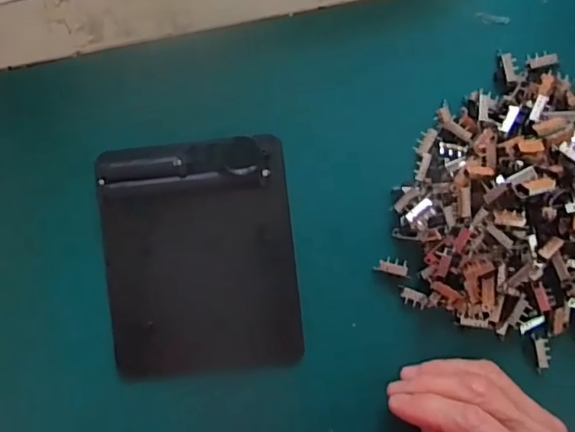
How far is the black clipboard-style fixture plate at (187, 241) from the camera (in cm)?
32.1
